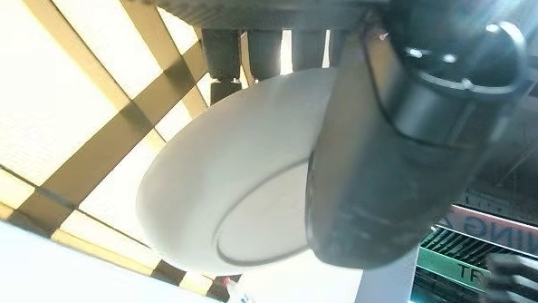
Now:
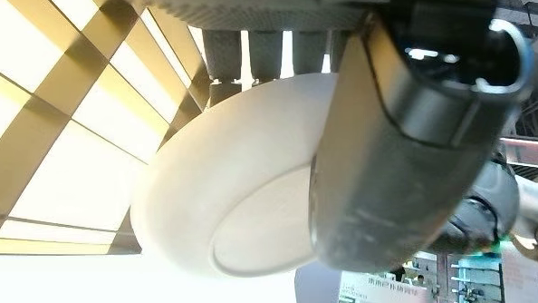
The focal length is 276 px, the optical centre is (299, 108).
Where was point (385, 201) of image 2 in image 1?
on the gripper
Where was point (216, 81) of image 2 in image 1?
on the gripper
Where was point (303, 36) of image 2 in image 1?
on the gripper
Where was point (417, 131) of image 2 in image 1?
on the gripper
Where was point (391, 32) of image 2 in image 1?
on the gripper
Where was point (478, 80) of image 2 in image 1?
on the gripper
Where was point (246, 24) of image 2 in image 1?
on the gripper
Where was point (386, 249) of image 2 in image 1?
on the gripper
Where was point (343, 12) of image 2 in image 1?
on the gripper
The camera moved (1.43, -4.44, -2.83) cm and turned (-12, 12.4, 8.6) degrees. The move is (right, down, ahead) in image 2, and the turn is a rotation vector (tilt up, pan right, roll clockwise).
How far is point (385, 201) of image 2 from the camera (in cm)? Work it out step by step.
In image 1: it moves with the camera, so can't triangulate
Depth by eye ≈ 6.3 cm
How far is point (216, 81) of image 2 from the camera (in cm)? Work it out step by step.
In image 1: it moves with the camera, so can't triangulate
Depth by eye ≈ 12.3 cm
